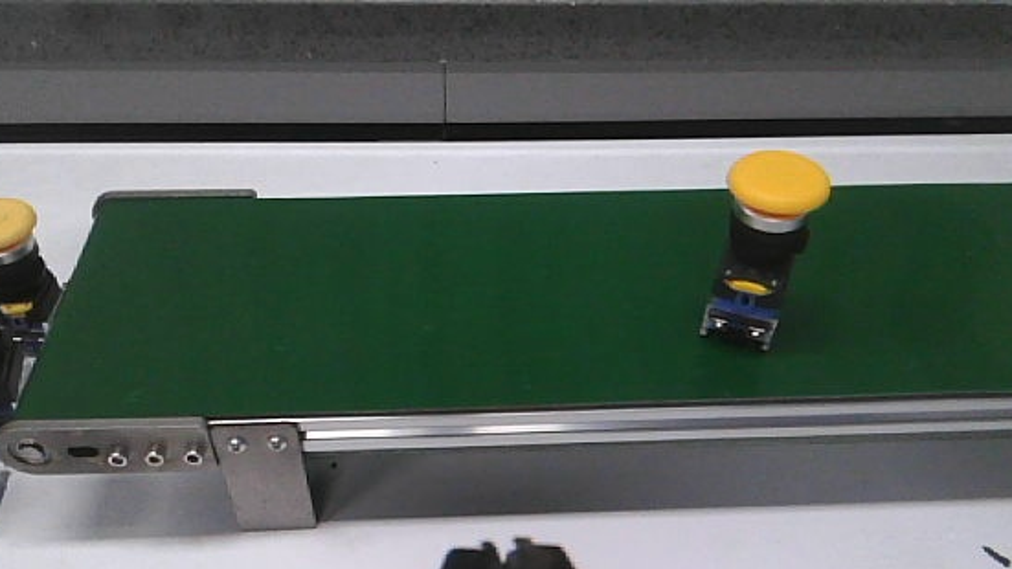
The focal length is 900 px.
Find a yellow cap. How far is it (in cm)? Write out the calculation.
Position in the image: (772, 182)
Opposite edges: (730, 183), (829, 183)
Apparent size = 829 − 730 = 99 px
Real size ≈ 3.6 cm
Depth = focal length × real size ÷ apparent size = 900 × 3.6 ÷ 99 = 32.7 cm
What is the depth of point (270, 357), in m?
0.375
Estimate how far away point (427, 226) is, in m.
0.441
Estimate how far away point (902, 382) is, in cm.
37.1
